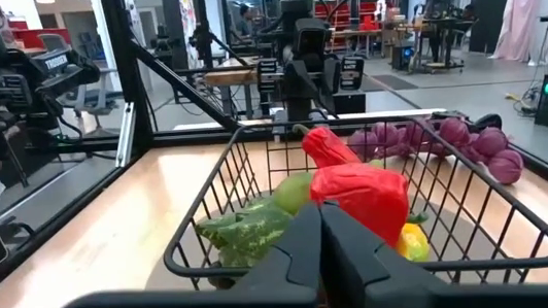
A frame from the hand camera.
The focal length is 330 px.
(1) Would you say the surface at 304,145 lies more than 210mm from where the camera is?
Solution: Yes.
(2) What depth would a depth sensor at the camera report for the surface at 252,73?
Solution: About 1903mm.
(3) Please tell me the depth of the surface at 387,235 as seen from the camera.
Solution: About 250mm.
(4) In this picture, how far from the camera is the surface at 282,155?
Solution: About 662mm.
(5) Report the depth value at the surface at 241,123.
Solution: About 784mm.
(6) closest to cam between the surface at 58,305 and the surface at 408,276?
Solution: The surface at 408,276.
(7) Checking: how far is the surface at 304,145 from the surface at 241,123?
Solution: About 458mm.
